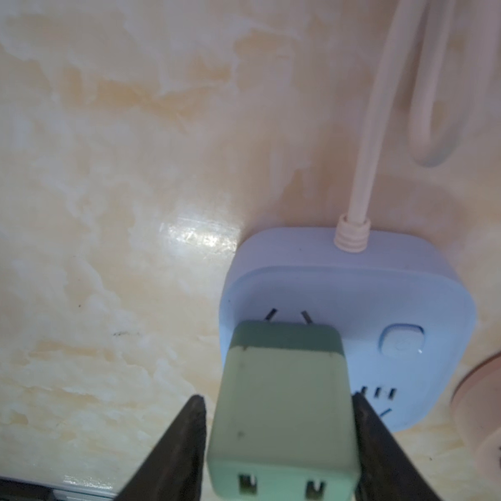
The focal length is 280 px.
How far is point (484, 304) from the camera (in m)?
0.135
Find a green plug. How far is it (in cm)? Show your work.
Location: (283, 398)
Opposite edges: (215, 411), (353, 411)
Size in the image = 353 - 215 = 138 px
Actual size: about 4.0 cm
Distance = focal length * actual size / size in the image = 280 * 4.0 / 138 = 8.1 cm
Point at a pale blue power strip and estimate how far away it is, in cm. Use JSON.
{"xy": [352, 295], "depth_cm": 9.9}
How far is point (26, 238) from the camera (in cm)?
13.3
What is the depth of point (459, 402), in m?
0.163
